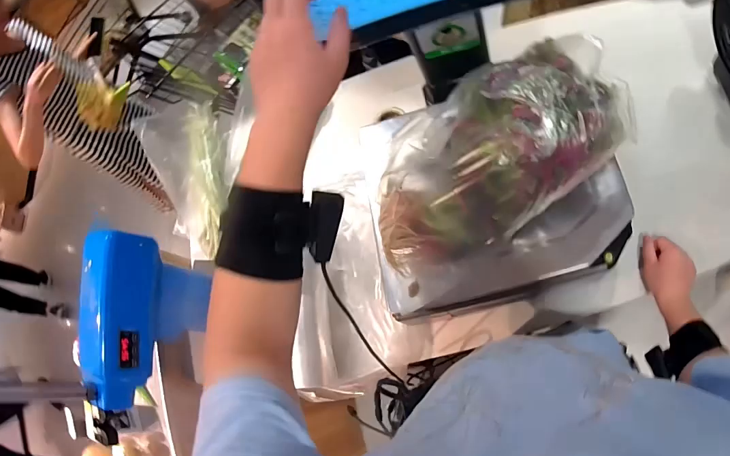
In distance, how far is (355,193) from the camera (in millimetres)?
744

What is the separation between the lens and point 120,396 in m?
0.481

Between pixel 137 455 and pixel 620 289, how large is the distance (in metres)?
0.925

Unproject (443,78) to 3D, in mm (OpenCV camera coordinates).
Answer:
(127, -249, 659)

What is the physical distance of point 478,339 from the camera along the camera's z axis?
640 mm

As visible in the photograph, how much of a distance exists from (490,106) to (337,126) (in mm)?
464

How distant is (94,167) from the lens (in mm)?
1161

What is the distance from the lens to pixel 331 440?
103.9 cm

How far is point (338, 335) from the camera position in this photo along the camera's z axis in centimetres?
72.2

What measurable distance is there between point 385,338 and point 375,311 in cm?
5.0

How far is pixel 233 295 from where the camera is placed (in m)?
0.360

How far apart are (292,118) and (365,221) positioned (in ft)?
1.322

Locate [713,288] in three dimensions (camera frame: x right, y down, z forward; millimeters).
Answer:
(1288, 236, 1153)

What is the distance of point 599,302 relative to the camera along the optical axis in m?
0.598

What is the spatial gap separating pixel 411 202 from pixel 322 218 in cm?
13.0

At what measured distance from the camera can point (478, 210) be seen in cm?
47.4

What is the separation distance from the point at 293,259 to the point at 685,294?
0.540 meters

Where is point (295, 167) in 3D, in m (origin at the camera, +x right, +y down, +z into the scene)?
(-0.061, -0.052, 0.360)
